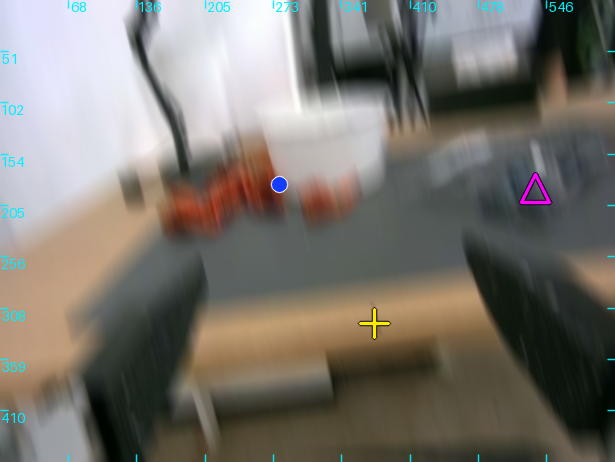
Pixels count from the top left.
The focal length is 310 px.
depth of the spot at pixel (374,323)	25.2cm.
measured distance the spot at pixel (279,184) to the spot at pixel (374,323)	26.6cm.
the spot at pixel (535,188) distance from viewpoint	33.4cm.
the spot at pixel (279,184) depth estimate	47.5cm.
